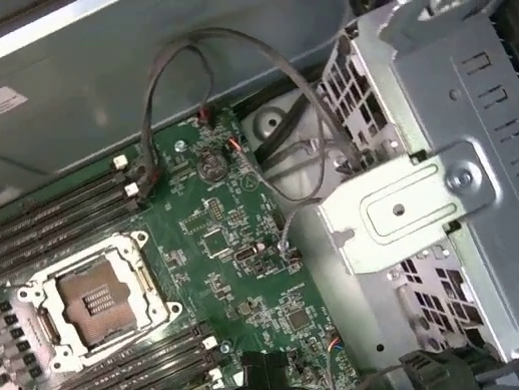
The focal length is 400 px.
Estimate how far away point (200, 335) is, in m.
0.27
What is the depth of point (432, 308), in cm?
26.7
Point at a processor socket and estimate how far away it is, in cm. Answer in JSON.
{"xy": [98, 300], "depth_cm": 28.0}
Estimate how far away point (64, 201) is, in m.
0.28
